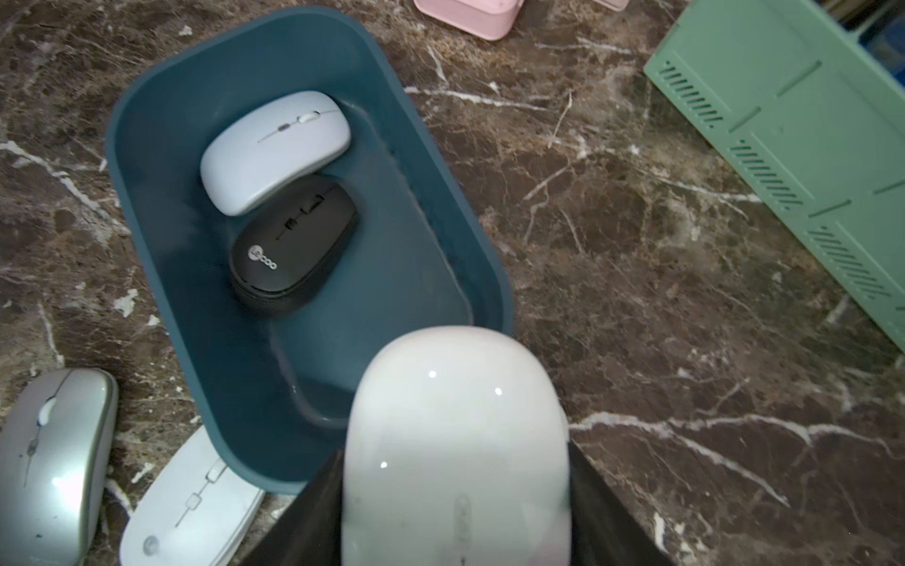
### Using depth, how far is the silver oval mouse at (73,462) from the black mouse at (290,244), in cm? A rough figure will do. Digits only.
17

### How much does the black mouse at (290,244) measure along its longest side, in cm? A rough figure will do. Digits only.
10

